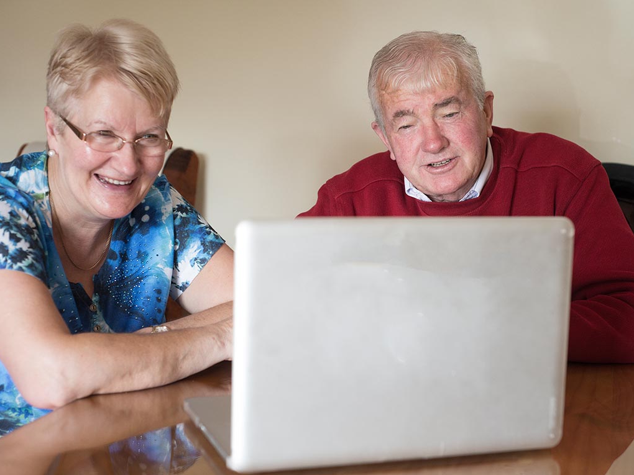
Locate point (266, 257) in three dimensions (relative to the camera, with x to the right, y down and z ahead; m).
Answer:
(-0.05, 0.02, 0.66)

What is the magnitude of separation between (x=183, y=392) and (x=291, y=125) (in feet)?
6.94

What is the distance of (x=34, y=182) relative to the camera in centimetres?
138

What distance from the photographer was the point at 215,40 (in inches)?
123

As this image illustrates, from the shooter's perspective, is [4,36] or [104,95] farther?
[4,36]

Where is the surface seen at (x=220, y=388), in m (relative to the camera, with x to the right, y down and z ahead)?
(-0.15, 0.23, 1.07)

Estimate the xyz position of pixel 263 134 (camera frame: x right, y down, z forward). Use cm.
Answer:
(-24, -46, 308)

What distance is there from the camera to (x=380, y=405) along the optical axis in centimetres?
71

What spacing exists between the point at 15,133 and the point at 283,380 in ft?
9.62

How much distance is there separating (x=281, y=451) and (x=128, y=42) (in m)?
0.94

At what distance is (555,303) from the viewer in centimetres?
76

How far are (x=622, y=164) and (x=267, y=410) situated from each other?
1870mm

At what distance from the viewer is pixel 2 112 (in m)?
3.21

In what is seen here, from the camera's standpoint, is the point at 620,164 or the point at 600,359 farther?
the point at 620,164

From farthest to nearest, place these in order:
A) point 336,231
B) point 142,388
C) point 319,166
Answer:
point 319,166 > point 142,388 > point 336,231

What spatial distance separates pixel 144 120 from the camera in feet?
4.45

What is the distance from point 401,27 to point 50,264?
1897 millimetres

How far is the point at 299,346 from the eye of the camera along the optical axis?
0.68m

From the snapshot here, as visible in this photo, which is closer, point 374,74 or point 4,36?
point 374,74

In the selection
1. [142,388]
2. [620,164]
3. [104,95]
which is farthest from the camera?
[620,164]

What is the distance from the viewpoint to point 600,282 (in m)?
1.47

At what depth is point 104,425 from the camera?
0.90m

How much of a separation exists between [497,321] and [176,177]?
2.46 m
